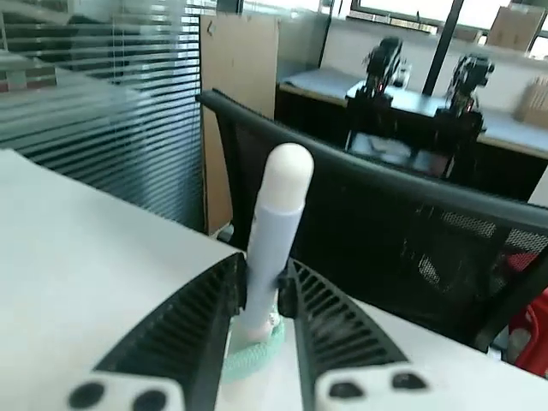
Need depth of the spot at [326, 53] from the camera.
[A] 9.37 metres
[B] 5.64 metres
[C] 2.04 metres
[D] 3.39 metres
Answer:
[C]
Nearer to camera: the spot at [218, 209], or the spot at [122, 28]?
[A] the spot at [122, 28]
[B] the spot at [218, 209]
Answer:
[A]
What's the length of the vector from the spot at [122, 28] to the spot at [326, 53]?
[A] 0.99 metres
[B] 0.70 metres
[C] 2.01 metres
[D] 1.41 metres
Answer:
[D]
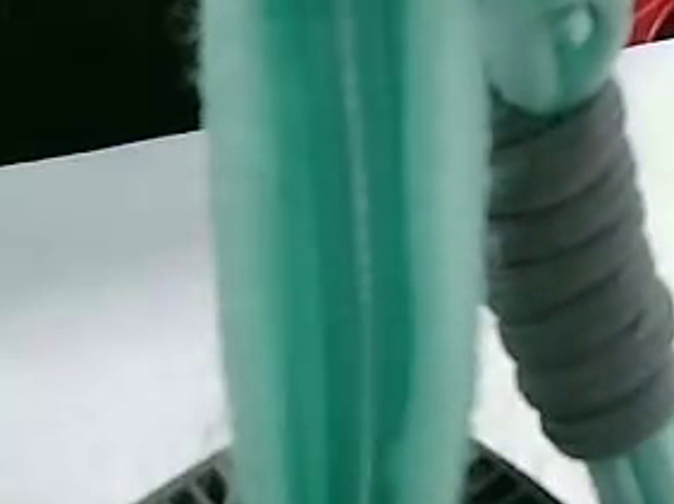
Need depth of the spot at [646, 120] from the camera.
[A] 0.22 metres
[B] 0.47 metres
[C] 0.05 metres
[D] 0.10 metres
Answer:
[B]
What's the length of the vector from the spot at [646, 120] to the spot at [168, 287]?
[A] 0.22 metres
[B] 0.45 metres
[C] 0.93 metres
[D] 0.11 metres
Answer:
[A]
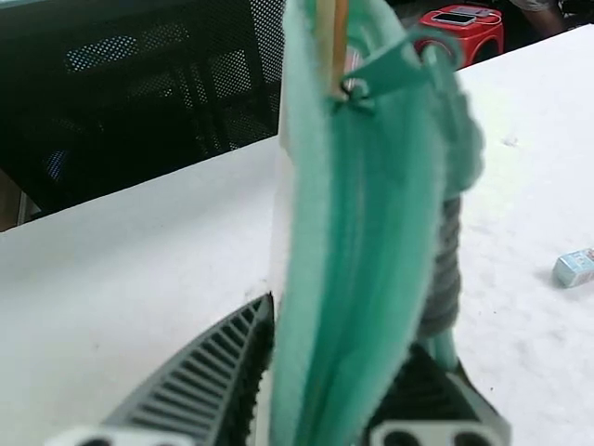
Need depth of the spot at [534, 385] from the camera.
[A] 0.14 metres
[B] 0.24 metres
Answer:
[B]
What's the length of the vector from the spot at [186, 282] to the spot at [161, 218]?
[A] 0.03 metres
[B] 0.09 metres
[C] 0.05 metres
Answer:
[B]
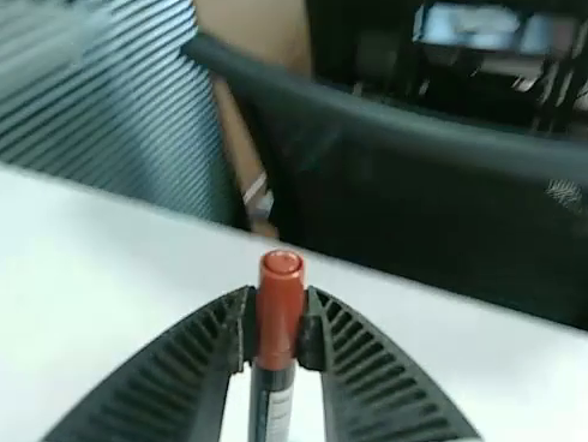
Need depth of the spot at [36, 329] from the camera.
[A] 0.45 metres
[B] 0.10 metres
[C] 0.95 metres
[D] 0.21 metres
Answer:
[A]
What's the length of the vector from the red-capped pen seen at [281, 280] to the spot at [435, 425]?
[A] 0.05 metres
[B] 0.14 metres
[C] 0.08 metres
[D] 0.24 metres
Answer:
[A]
